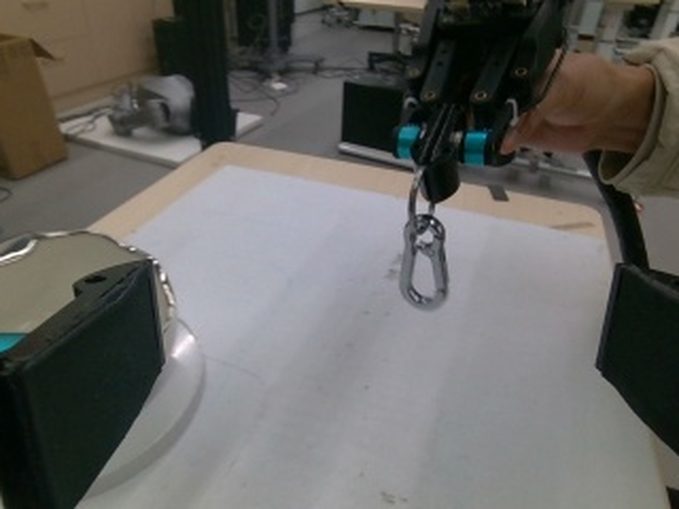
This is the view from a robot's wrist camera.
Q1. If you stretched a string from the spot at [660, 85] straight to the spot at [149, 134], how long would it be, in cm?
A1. 234 centimetres

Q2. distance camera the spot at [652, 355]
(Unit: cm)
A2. 8 centimetres

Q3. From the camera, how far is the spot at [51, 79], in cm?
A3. 242 centimetres

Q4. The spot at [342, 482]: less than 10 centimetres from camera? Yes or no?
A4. no

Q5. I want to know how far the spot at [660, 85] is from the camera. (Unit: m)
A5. 0.26 metres

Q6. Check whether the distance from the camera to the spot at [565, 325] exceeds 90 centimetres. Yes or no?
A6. no

